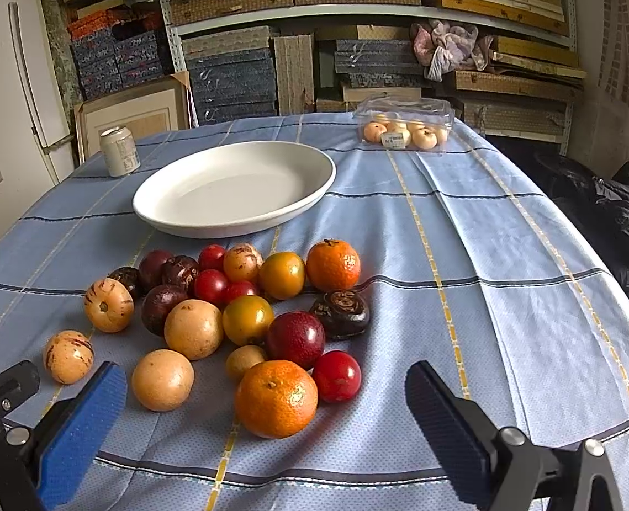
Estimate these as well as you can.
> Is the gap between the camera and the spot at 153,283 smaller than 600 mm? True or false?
true
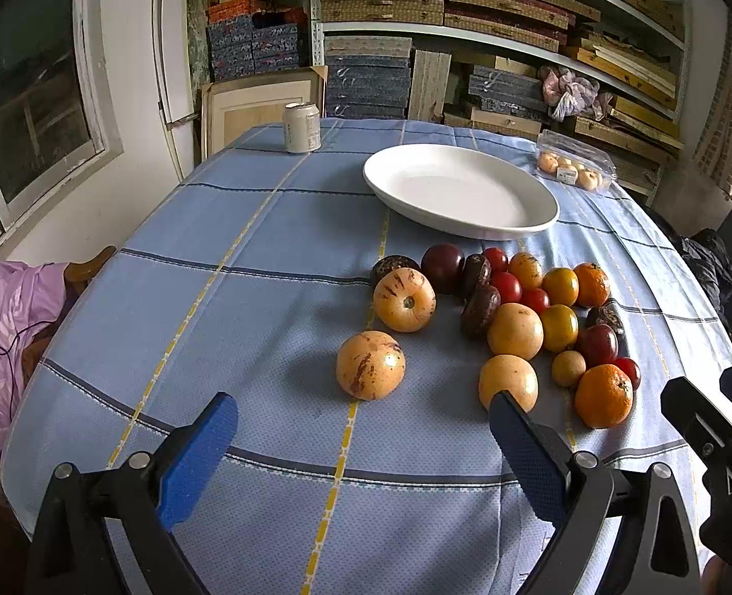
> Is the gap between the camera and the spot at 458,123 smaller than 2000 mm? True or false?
true
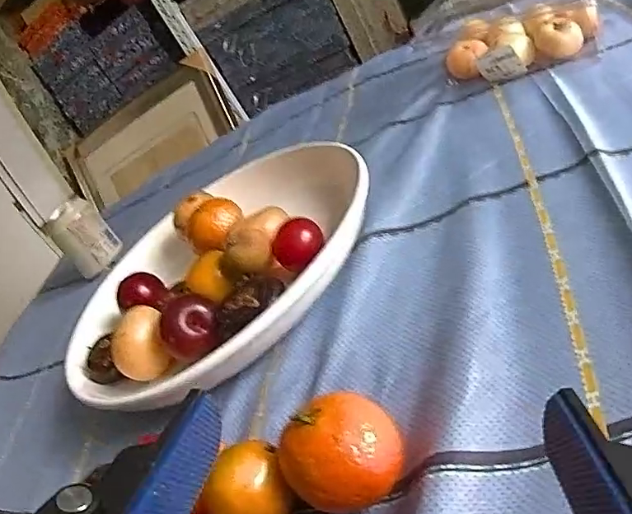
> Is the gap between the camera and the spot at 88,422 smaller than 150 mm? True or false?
false
